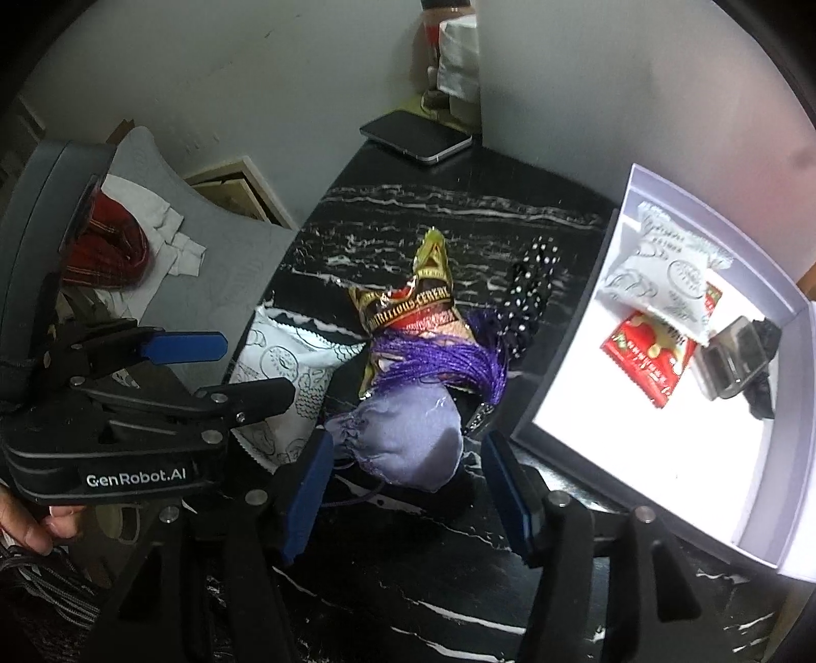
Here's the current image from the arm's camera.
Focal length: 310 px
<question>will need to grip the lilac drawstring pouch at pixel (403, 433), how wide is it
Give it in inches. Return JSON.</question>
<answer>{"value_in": 2.2}</answer>
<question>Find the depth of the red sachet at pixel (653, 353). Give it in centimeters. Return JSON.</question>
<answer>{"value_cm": 15.7}</answer>
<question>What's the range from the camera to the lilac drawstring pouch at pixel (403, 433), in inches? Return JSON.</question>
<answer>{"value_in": 5.6}</answer>
